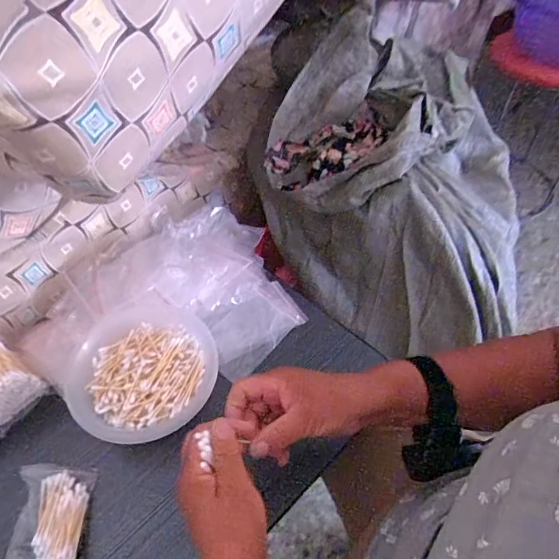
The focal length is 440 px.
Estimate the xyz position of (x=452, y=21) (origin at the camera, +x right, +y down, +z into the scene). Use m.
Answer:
(0.556, -0.830, 1.493)

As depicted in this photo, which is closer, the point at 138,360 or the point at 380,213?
the point at 138,360

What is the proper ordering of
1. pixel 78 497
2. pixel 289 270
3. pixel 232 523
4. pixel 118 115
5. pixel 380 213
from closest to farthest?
pixel 232 523
pixel 118 115
pixel 78 497
pixel 380 213
pixel 289 270

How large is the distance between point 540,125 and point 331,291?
4.067ft

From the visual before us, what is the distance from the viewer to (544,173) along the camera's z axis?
5.460 feet

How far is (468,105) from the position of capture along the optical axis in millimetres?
831

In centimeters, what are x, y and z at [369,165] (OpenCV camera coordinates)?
(13.1, -16.5, 65.8)

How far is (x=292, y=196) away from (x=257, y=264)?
0.445 feet

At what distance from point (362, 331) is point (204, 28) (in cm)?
56.1

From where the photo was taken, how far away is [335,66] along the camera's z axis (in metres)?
0.720

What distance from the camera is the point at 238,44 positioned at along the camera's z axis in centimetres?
47.5

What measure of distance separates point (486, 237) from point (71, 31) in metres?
0.655

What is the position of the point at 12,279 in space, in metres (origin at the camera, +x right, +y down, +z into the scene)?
(-0.333, 0.001, 0.535)

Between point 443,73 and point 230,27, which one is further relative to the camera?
point 443,73

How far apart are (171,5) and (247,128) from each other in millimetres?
470

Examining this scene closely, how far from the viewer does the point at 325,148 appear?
0.699 meters

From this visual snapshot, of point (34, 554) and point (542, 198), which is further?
point (542, 198)

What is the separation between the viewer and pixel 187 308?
0.568 m

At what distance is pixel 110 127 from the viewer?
0.388 m

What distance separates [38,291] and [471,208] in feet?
2.266

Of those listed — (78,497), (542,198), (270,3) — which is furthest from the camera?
(542,198)

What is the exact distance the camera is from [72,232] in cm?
57.7

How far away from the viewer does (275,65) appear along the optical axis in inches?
36.88
